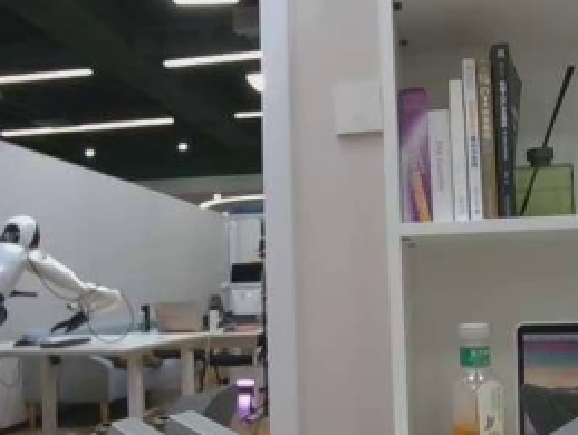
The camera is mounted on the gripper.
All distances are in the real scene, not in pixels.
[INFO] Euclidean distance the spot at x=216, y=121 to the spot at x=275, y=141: 661 cm
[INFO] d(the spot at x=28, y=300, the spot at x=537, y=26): 439 cm
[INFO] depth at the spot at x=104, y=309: 331 cm
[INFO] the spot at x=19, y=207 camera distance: 477 cm
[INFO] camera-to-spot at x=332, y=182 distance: 111 cm
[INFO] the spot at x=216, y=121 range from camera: 760 cm
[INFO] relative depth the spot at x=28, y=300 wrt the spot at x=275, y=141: 346 cm
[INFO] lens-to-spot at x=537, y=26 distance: 96 cm
